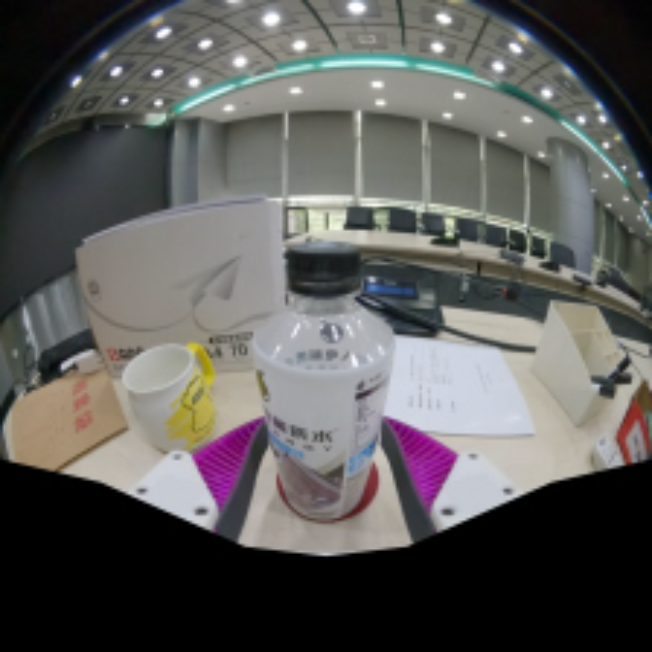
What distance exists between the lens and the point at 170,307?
272mm

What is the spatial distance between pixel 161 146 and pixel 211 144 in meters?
1.05

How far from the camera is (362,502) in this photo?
17.1cm

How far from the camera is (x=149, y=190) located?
2.81 metres

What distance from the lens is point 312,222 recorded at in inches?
178.67

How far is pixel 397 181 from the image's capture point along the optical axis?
4122 millimetres

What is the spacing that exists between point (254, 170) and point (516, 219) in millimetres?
5658

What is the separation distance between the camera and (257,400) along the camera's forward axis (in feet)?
0.95

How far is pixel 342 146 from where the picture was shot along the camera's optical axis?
12.685 ft

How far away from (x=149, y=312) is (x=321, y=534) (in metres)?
0.31

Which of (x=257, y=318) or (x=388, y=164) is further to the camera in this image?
(x=388, y=164)

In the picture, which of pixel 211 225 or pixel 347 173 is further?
pixel 347 173

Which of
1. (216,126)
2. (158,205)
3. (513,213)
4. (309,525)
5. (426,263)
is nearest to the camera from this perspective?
(309,525)

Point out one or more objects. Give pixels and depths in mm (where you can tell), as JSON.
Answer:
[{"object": "white folded board", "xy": [176, 286], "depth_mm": 263}, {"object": "pale table", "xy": [554, 467]}, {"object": "clear plastic water bottle", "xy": [321, 365]}, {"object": "white cup", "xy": [155, 391], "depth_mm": 168}]

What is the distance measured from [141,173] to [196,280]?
4178 mm

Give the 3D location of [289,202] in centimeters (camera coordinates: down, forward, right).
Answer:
(-231.1, 438.2, -71.7)

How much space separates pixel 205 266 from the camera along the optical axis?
0.858 ft

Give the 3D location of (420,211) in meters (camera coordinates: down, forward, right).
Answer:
(-2.186, 4.317, 1.789)
